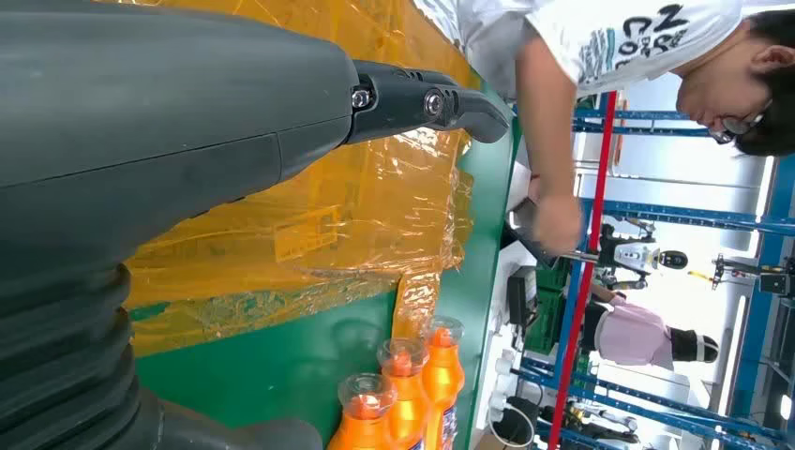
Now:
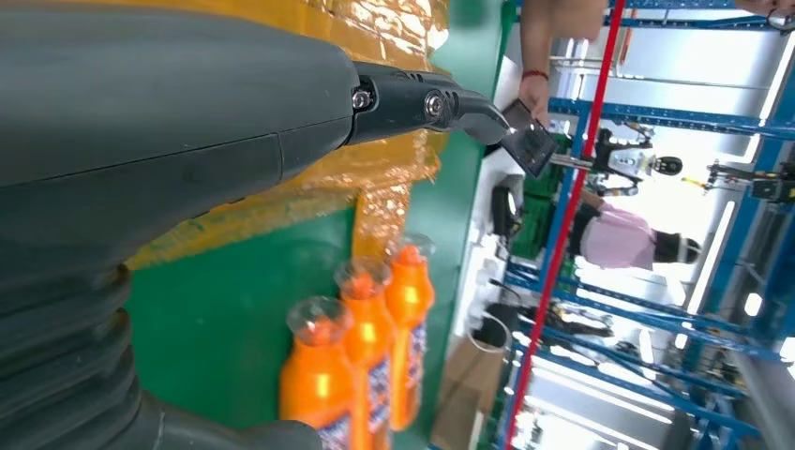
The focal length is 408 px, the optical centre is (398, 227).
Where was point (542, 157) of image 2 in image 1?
[551, 249]
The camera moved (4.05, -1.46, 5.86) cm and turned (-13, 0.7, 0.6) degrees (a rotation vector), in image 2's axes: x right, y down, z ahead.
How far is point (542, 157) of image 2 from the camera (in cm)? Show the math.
Match in image 1: (551, 249)
Lens distortion: small
Corrected for the turn = (551, 249) rotated by (13, -0.7, -0.6) degrees = (547, 154)
Shift in x = 547 − 542 = 5 px, too small to triangulate
Depth by eye ≈ 94.6 cm
